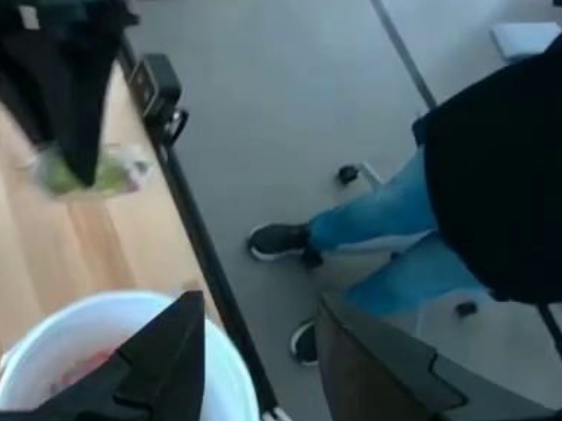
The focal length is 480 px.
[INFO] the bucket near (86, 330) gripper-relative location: 0.093 m left, 0.103 m down, 0.158 m forward
